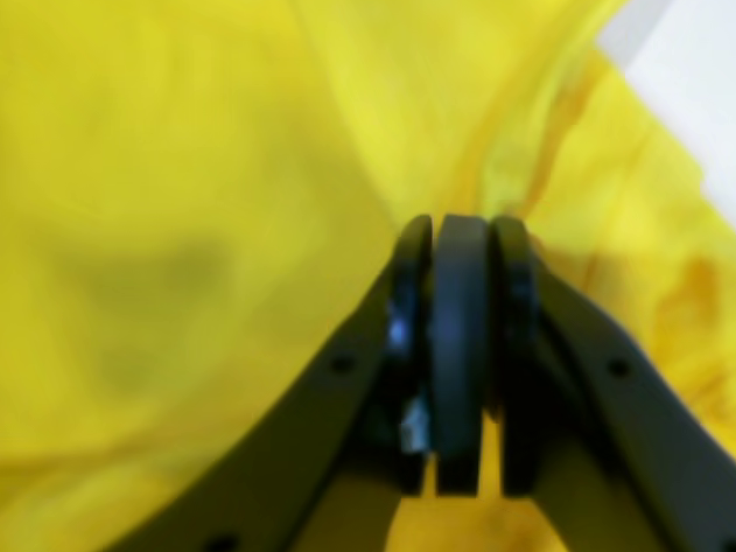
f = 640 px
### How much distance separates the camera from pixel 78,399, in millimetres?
184

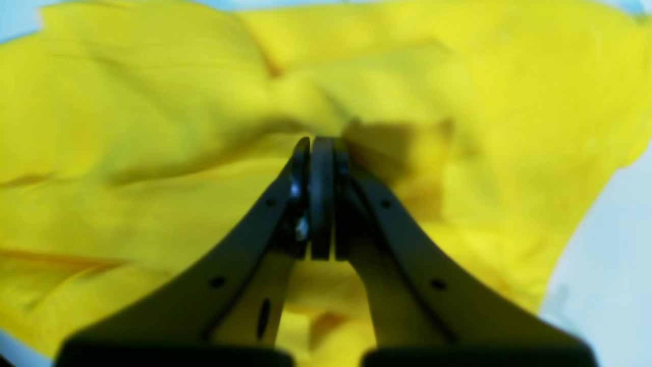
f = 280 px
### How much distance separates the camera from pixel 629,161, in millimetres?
97

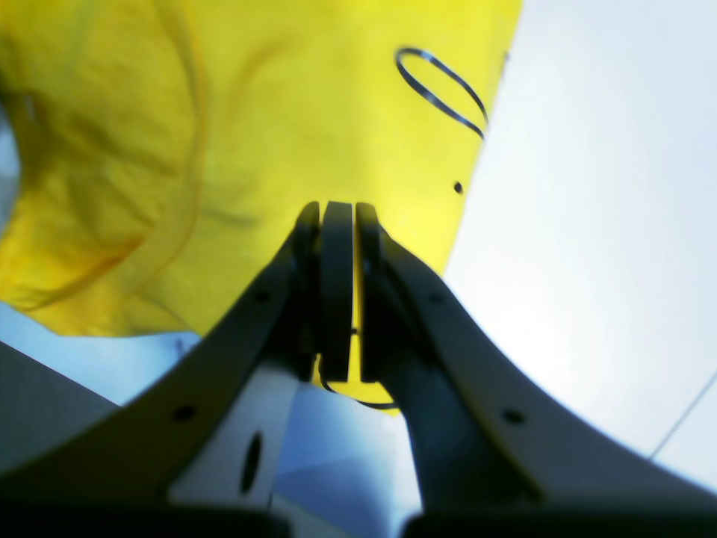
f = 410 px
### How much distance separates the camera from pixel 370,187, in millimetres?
202

